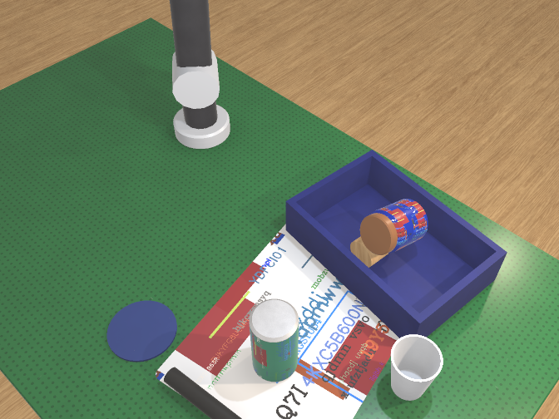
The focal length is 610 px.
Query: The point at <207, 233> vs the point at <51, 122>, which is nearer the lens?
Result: The point at <207, 233>
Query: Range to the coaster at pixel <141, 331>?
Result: About 92.3 centimetres
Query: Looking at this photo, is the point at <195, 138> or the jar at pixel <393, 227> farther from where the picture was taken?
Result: The point at <195, 138>
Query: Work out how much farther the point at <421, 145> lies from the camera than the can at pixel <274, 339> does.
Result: About 140.8 centimetres
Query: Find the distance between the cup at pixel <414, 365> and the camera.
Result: About 86.5 centimetres
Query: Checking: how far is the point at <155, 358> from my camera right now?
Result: About 89.7 centimetres
